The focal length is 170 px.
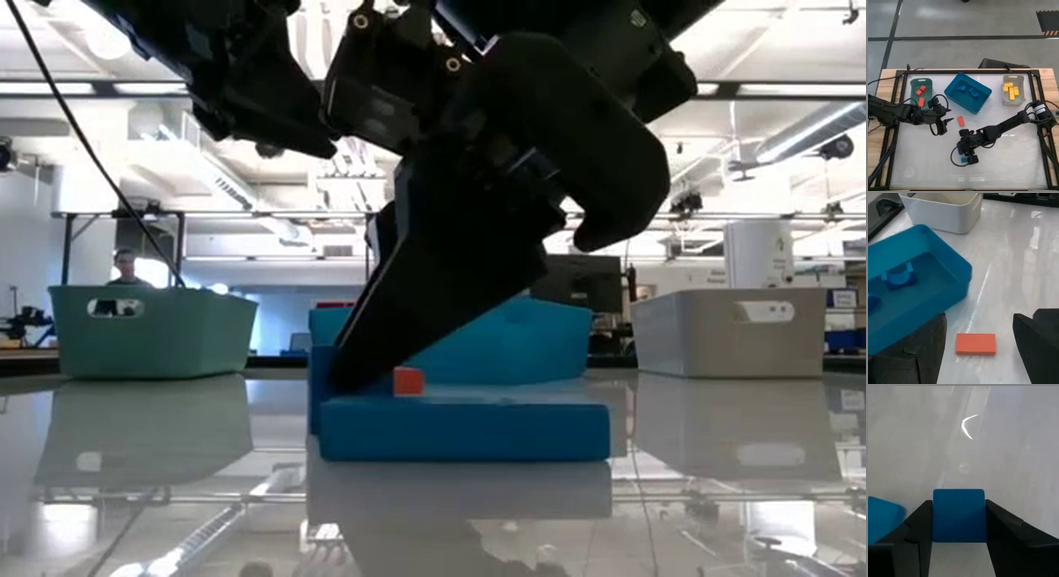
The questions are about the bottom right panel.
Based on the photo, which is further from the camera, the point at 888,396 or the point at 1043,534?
the point at 888,396

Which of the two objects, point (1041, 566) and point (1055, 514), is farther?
point (1055, 514)

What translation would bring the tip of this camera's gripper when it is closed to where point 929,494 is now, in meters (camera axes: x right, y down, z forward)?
(-0.022, -0.009, 0.008)

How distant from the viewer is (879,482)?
0.385 ft

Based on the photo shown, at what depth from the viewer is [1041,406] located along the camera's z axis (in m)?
0.148

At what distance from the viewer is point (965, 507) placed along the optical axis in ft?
0.314

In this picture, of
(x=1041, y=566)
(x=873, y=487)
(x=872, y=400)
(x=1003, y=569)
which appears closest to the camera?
(x=1041, y=566)

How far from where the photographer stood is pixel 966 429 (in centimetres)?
13.6

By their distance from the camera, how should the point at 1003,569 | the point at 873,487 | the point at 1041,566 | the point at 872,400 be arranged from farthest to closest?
the point at 872,400 > the point at 873,487 > the point at 1003,569 > the point at 1041,566

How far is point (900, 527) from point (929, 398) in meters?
0.115

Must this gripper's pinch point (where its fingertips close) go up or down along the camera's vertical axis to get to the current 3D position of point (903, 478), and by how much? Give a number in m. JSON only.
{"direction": "up", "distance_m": 0.020}

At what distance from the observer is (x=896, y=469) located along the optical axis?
12.1 centimetres

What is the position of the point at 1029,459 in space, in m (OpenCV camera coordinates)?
(0.048, -0.016, 0.132)

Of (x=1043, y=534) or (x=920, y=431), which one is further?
(x=920, y=431)

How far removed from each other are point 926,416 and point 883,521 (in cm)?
8.9

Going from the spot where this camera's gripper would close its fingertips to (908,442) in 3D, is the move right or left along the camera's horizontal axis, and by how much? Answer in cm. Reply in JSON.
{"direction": "left", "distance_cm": 4.1}

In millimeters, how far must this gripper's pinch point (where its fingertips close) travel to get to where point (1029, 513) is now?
46

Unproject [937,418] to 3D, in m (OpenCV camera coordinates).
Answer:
(-0.021, -0.051, 0.137)

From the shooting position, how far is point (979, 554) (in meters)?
0.109

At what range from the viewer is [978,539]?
0.305 feet

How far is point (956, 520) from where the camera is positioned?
9.4cm

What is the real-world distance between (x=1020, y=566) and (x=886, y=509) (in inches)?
2.69

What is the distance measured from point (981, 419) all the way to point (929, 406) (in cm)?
4.4

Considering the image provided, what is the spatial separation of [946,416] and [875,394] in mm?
65

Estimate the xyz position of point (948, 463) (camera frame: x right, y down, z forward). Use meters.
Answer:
(-0.011, -0.013, 0.126)

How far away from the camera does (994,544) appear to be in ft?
0.288

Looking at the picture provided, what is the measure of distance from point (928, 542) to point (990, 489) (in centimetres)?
5.9
